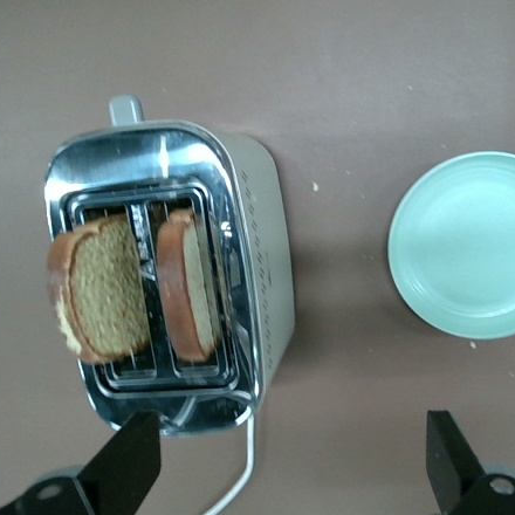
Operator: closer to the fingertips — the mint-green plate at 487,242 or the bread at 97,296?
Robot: The bread
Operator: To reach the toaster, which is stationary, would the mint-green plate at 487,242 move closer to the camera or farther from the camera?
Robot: Closer
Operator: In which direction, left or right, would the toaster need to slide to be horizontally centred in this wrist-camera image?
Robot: Right
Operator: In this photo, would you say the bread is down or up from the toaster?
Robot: Down
